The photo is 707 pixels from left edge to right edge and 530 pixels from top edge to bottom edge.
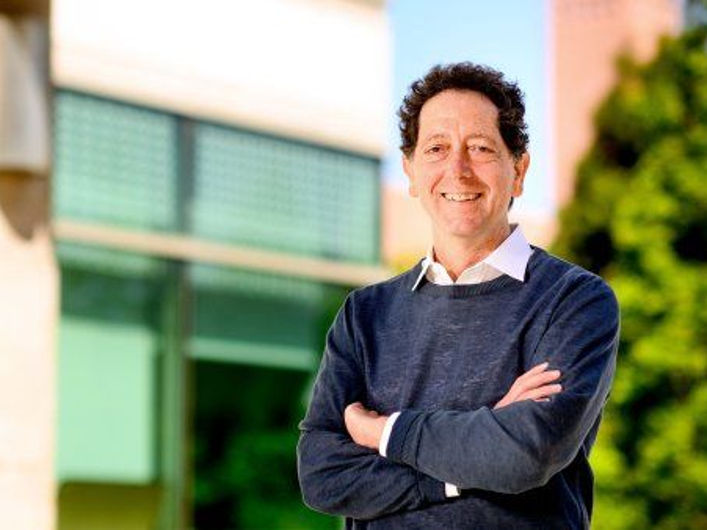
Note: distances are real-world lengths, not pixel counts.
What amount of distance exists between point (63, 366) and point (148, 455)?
87cm

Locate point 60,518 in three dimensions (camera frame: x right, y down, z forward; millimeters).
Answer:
(-1674, 1446, 10194)

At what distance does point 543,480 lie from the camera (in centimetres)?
270

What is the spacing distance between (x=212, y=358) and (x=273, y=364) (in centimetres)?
55

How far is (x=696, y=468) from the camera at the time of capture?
2019 cm

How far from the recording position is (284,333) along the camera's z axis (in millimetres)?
12051

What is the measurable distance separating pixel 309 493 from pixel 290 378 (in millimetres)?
9024

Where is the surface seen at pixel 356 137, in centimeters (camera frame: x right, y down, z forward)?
(2, -90, 1263)

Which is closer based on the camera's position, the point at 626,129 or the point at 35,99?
the point at 35,99

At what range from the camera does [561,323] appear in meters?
2.79

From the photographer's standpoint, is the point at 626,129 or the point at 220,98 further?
the point at 626,129

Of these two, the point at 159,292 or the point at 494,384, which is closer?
the point at 494,384

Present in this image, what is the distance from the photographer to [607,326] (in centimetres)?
281

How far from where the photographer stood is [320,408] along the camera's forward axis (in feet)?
10.2

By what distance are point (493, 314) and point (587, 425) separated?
0.78 ft

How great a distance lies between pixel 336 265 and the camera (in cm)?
1231

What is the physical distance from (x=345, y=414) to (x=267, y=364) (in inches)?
351

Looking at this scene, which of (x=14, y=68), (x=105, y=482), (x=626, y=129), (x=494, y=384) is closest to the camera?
(x=494, y=384)

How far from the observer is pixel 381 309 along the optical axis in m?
3.03

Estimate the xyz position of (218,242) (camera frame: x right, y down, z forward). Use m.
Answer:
(-0.88, -0.15, 11.62)

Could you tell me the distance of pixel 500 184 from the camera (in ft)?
9.32

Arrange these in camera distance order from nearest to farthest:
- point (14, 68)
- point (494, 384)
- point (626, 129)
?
point (494, 384)
point (14, 68)
point (626, 129)

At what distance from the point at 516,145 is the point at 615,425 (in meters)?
18.6
